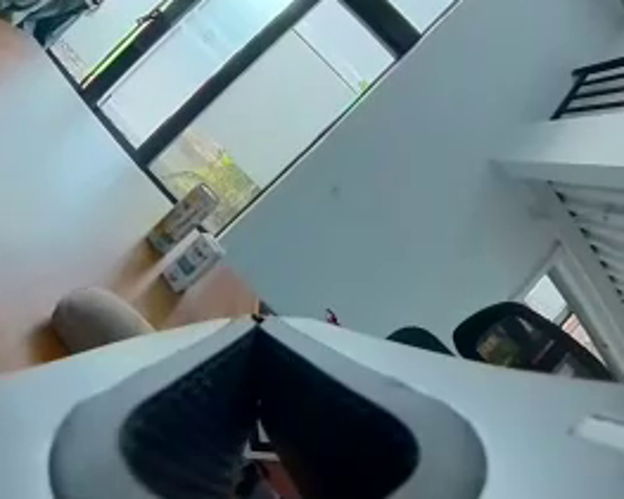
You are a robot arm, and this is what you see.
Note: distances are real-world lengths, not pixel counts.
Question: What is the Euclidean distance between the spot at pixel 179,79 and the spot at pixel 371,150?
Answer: Roughly 173 centimeters.

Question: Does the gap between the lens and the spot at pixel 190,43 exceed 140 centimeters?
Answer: yes

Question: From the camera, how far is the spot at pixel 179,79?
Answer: 266 centimeters, roughly.

